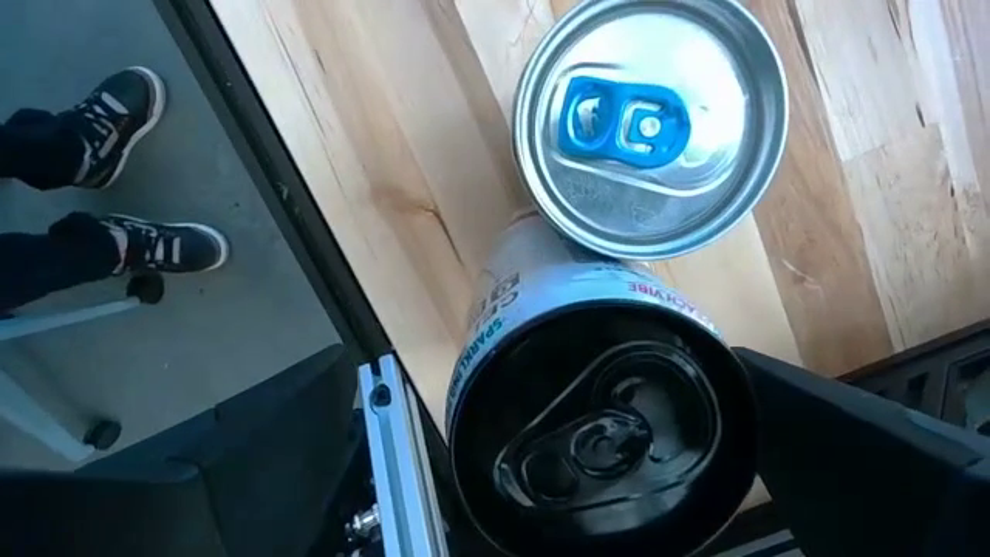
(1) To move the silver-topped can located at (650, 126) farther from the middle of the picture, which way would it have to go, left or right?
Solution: right
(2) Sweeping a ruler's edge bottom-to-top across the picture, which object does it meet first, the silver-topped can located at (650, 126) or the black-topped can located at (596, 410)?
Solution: the black-topped can
